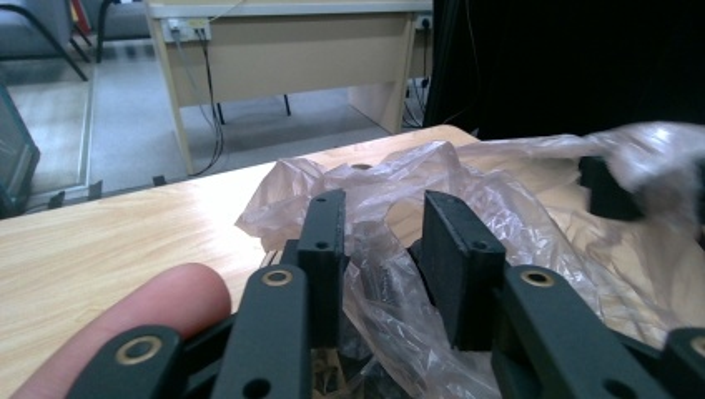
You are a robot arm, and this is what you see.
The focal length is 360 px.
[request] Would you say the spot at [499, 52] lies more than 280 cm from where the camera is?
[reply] No.
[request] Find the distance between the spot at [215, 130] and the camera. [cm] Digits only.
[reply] 208
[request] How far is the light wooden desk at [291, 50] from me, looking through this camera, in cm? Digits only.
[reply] 158
